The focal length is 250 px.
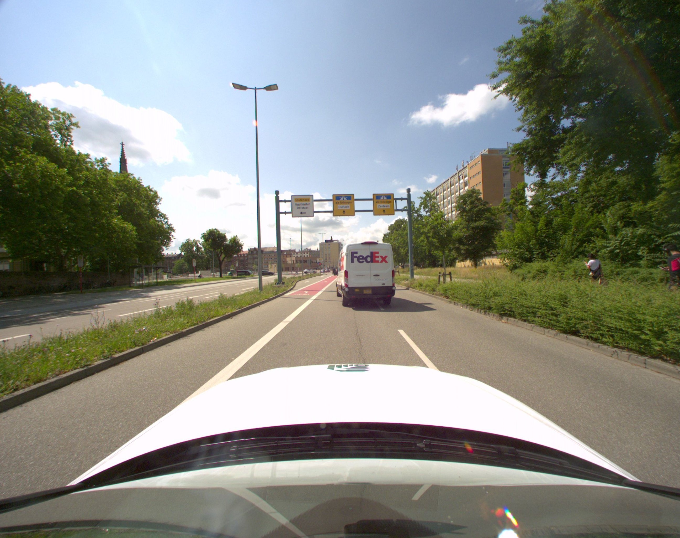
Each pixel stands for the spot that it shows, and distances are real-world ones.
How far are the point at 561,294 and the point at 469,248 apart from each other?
29.3 m

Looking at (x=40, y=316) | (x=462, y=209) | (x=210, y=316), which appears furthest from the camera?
(x=462, y=209)

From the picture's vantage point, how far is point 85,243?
2370 cm

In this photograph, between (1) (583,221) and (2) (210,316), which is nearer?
(2) (210,316)

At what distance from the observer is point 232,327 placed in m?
6.68

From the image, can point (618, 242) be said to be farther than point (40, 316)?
No

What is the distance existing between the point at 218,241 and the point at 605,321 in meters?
59.9

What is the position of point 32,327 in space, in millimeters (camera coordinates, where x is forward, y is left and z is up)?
(8630, 10575, -2011)

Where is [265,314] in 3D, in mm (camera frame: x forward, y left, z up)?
(8688, 2716, -1574)

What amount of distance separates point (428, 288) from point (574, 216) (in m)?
14.3

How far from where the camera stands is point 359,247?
375 inches

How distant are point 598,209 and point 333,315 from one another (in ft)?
91.1

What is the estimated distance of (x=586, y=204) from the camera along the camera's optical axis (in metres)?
22.7

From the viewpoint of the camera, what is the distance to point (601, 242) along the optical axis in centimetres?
1078

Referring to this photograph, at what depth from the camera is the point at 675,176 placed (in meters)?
14.0

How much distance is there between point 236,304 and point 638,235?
1537cm

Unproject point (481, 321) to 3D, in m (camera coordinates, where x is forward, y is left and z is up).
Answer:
(6.91, -3.71, -1.45)

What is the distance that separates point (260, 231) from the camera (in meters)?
15.1

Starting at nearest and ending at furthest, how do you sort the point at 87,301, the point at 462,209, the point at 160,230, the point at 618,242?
1. the point at 618,242
2. the point at 87,301
3. the point at 462,209
4. the point at 160,230

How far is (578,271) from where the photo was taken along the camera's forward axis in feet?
39.1

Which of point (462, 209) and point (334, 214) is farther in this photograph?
point (462, 209)

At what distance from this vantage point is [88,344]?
14.3 ft

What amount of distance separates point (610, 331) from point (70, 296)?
103 ft
